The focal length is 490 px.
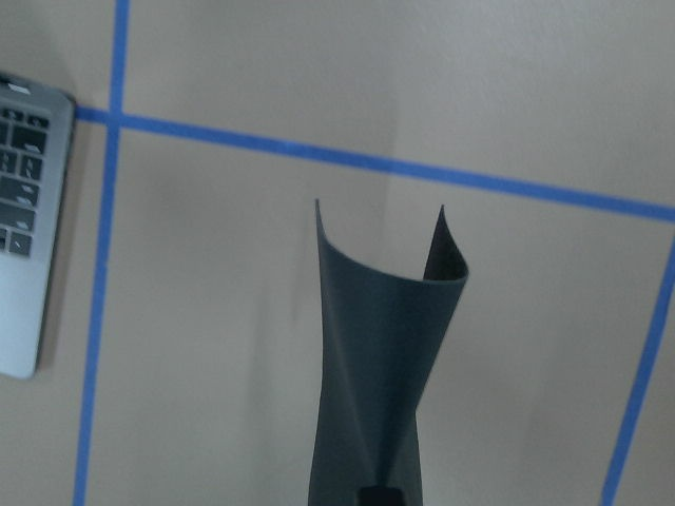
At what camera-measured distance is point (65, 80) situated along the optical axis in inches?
13.51

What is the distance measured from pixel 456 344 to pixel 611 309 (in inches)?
4.23

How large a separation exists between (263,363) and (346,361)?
0.243m

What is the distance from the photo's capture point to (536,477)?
0.357 m

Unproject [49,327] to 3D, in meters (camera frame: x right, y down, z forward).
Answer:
(-0.222, 0.058, 0.373)

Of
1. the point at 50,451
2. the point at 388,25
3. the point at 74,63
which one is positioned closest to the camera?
the point at 388,25

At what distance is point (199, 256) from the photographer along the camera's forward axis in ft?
1.161

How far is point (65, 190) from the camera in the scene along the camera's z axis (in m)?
0.355

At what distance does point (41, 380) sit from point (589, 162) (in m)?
0.433

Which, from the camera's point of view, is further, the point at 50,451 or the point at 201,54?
the point at 50,451

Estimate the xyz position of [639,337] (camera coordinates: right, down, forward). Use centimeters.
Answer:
(20.8, 6.0, 33.5)

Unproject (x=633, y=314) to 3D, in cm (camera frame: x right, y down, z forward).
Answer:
(20.3, 4.4, 33.3)

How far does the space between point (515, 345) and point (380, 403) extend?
245 millimetres

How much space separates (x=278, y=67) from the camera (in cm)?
32.9

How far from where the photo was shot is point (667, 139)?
31.4cm

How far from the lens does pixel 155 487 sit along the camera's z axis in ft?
1.268

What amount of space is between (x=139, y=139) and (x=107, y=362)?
17.1 cm

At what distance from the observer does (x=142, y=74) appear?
1.108 ft

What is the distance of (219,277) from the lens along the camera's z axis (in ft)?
1.165

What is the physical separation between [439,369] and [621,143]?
0.639 ft

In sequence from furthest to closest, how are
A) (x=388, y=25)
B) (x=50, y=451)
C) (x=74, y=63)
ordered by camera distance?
(x=50, y=451)
(x=74, y=63)
(x=388, y=25)

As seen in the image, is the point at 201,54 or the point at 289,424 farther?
the point at 289,424

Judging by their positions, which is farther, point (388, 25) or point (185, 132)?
point (185, 132)
